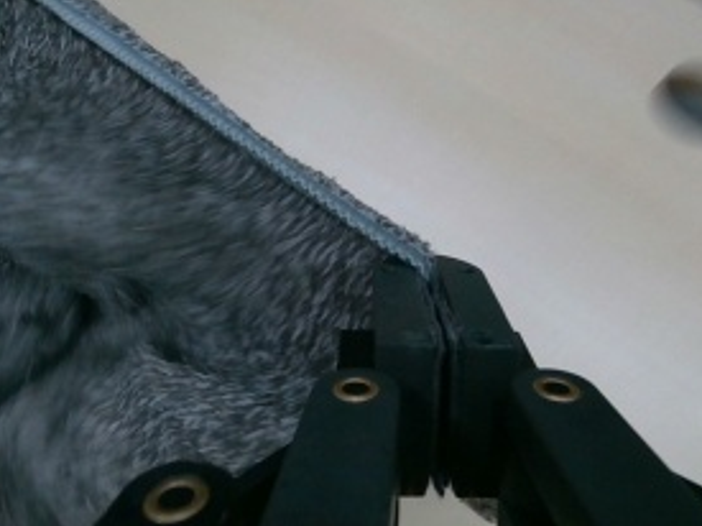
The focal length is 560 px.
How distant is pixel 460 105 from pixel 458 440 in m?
0.236

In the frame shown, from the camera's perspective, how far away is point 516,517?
0.073 metres

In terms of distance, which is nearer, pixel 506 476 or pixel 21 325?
pixel 506 476

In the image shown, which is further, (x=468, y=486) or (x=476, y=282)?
(x=476, y=282)

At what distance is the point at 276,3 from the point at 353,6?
44 millimetres

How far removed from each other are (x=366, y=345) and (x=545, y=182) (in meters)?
0.201

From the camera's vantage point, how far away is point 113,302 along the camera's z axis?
214 millimetres

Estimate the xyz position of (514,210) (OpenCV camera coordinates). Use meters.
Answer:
(0.077, -0.025, 0.257)

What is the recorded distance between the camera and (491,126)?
0.280 m

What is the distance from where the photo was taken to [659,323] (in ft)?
0.757

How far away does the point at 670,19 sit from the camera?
314 mm

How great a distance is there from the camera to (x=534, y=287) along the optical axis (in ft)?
0.785

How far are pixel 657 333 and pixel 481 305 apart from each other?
17.6 centimetres

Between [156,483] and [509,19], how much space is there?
0.322m

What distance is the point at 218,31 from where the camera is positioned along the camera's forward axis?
313 millimetres

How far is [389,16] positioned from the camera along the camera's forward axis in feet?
1.037

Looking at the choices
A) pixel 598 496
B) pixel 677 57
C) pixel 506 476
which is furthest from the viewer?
pixel 677 57

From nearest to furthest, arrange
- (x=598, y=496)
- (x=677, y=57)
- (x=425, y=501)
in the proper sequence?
1. (x=598, y=496)
2. (x=425, y=501)
3. (x=677, y=57)

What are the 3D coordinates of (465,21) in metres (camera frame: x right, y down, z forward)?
(0.066, -0.138, 0.314)

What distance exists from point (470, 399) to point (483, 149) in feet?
0.703

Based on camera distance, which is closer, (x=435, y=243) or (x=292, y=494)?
(x=292, y=494)

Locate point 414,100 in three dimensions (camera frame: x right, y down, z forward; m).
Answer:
(0.034, -0.085, 0.288)

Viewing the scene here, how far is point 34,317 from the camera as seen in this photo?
217 millimetres
